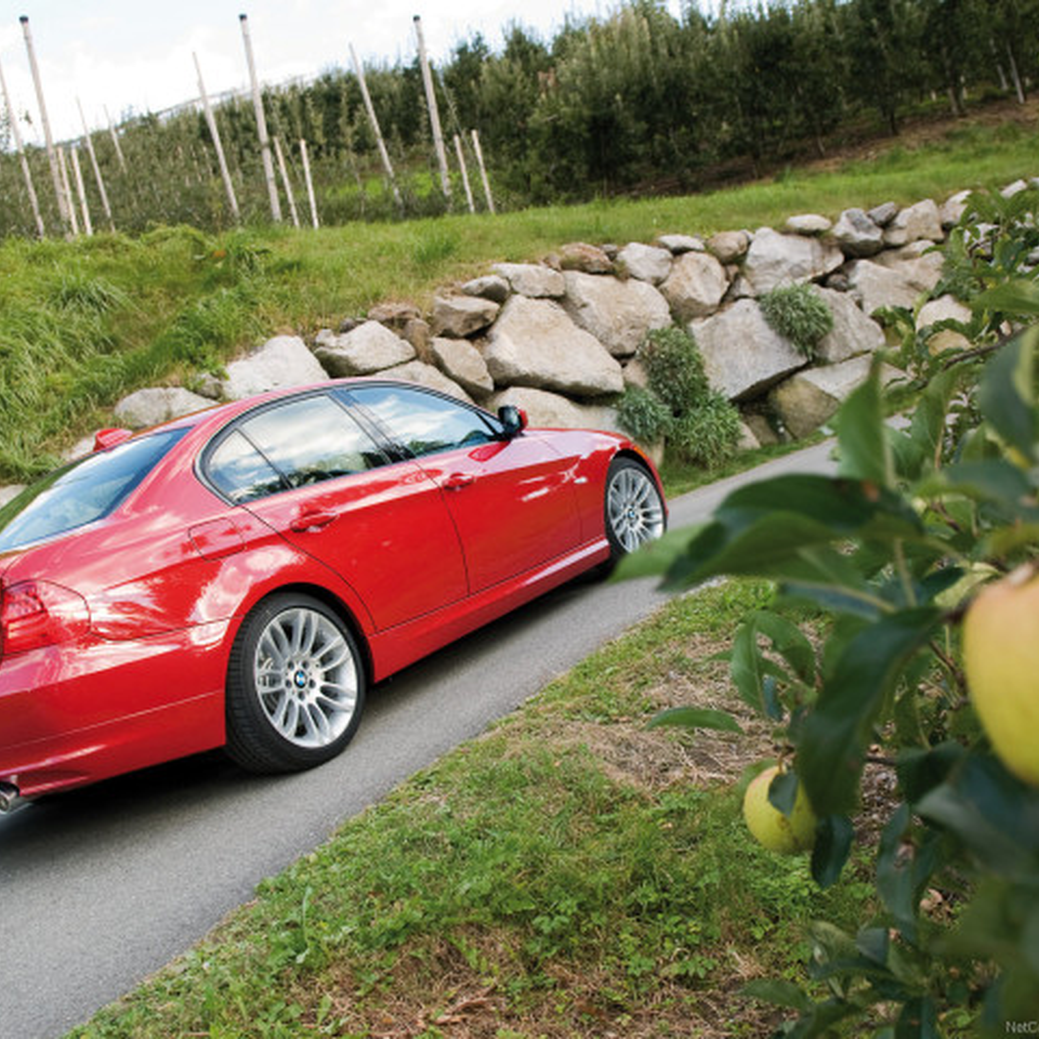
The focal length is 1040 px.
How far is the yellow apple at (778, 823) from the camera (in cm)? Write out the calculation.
Opposite edges: (776, 767), (776, 854)
Actual span ~ 8.6 cm
Apparent span = 854 - 767 = 87 px
Depth = focal length * actual span / apparent span = 1040 * 8.6 / 87 = 102.8 cm
